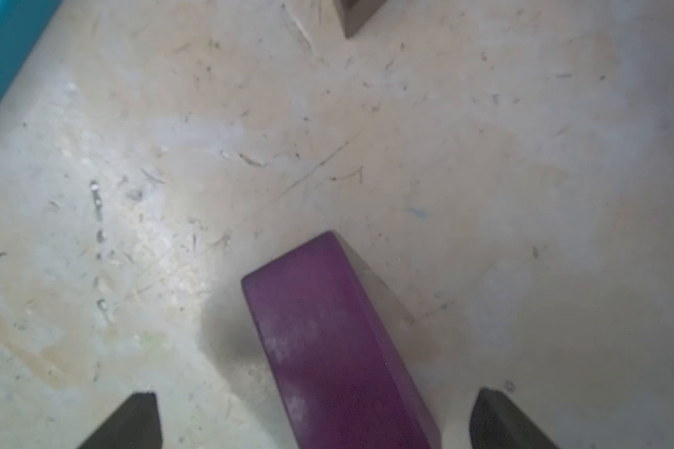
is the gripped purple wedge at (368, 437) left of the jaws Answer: No
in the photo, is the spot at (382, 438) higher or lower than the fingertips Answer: Lower
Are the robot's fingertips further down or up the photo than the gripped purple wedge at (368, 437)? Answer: Up
